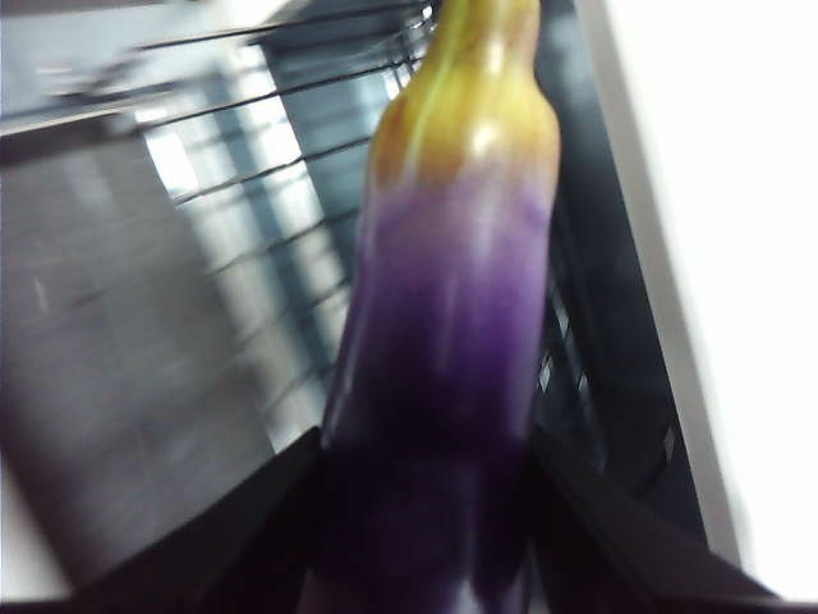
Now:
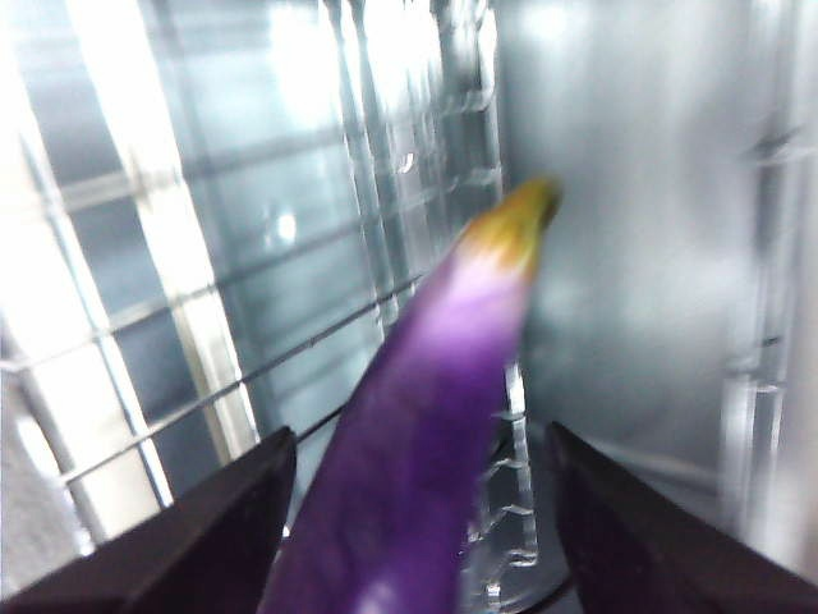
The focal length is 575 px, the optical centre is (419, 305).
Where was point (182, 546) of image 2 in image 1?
on the gripper
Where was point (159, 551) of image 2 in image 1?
on the gripper
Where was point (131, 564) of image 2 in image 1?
on the gripper
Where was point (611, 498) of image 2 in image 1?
on the gripper
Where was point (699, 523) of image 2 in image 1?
on the gripper
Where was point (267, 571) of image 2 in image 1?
on the gripper
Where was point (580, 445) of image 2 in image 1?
on the gripper
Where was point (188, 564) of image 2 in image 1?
on the gripper
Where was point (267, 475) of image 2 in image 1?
on the gripper
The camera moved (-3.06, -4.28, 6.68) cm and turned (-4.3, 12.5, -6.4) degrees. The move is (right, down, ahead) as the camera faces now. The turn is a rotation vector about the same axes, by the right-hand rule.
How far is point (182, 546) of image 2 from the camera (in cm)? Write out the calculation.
Same point in image 1: it moves with the camera, so can't triangulate
Estimated depth ~ 7.7 cm
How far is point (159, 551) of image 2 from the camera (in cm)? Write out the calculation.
Same point in image 1: it moves with the camera, so can't triangulate
Estimated depth ~ 7.6 cm
